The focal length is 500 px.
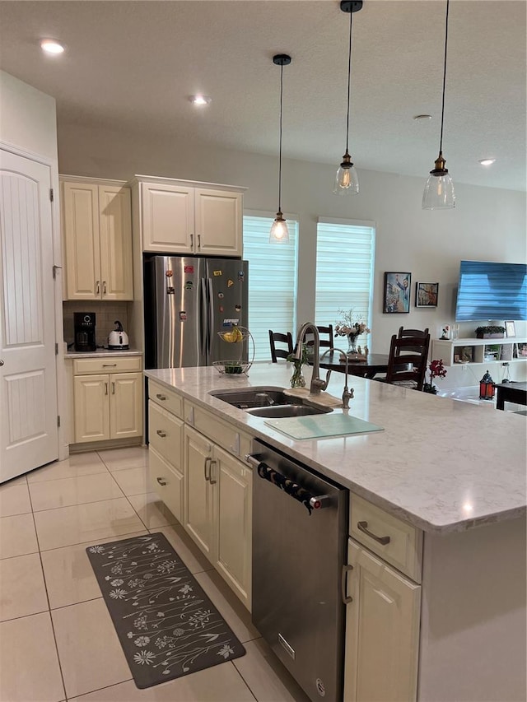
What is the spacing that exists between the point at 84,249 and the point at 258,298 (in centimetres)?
207

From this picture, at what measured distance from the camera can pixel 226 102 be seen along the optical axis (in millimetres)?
4098

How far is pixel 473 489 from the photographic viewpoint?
1.33 meters

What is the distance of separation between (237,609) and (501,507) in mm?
1512

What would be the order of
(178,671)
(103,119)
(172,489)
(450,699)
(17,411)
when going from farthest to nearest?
(103,119)
(17,411)
(172,489)
(178,671)
(450,699)

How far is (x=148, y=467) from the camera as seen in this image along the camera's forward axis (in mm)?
3912

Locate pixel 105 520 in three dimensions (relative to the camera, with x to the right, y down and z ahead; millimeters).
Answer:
(-1009, 1085, 3213)

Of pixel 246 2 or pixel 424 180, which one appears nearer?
pixel 246 2

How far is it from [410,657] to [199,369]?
96.5 inches

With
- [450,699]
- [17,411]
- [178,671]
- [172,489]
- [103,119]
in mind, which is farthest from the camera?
[103,119]

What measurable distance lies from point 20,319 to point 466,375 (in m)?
5.87

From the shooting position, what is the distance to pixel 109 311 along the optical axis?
5.03 m

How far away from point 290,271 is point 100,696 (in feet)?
15.8

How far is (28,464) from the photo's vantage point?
3.98 metres

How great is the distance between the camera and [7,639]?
2080 mm

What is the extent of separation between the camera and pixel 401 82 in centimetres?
373

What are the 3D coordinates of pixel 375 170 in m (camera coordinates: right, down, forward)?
(1.42, -2.29, 6.38)

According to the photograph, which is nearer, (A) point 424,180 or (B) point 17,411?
(B) point 17,411

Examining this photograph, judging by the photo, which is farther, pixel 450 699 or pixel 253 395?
pixel 253 395

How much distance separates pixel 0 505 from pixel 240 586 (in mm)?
2137

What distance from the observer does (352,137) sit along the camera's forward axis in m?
5.03

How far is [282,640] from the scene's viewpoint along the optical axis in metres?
1.81

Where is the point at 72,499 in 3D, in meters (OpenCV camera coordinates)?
(-1.34, 1.05, 3.52)
